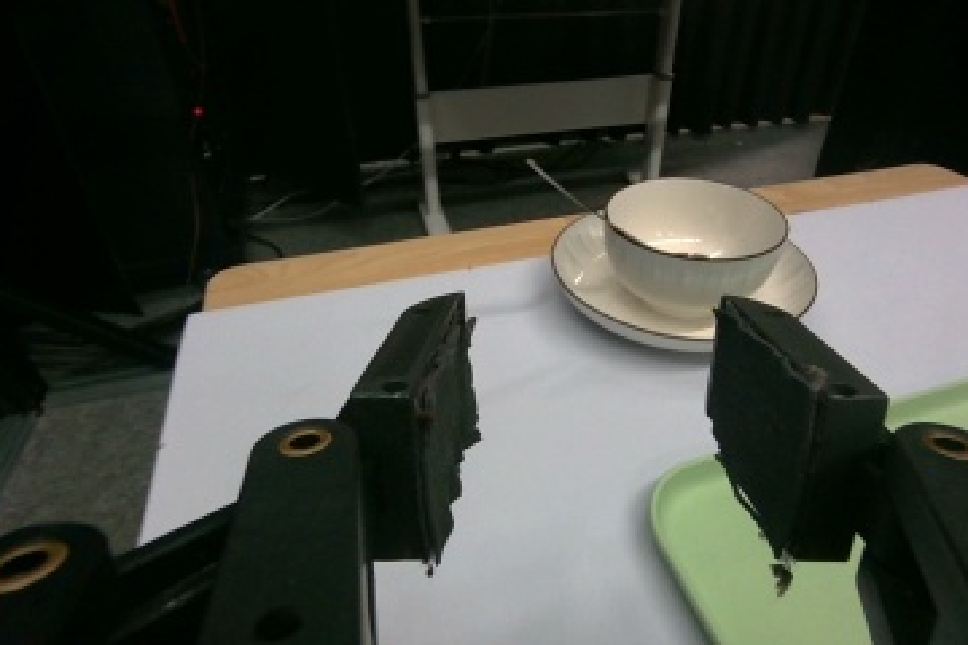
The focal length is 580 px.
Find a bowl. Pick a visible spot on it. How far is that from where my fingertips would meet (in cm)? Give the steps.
Where the fingertips would meet: at (591, 356), depth ≈ 11.2 cm
Bowl: at (695, 232), depth ≈ 41.7 cm
Ahead = object depth − fingertip depth = 41.7 − 11.2 = 30.5 cm
Right of the fingertips ≈ 10.4 cm
Down from the fingertips ≈ -7.1 cm
Distance = √(ahead² + right² + down²) = √(30.5² + 10.4² + (-7.1)²) = 33.0 cm
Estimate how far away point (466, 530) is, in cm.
26.4
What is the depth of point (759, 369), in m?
0.089
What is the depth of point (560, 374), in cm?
35.3
